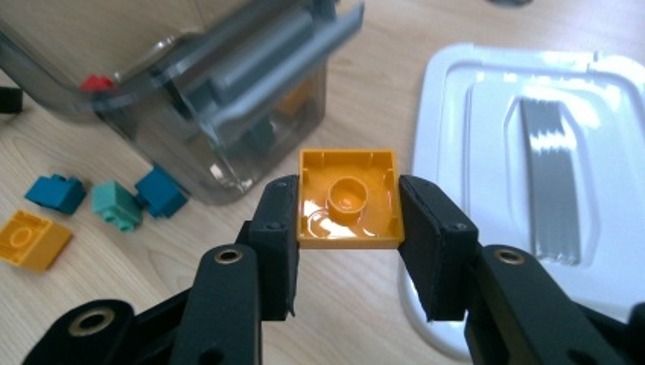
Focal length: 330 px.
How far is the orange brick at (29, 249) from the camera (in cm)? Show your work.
Actual size ~ 3.3 cm
Edges: (22, 267), (42, 218)
Size in the image = sqrt((42 - 22)**2 + (267 - 218)**2) = 53 px
Depth = focal length * actual size / size in the image = 330 * 3.3 / 53 = 20.5 cm
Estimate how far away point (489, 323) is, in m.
0.06
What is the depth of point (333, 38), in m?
0.14
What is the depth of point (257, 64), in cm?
14.3
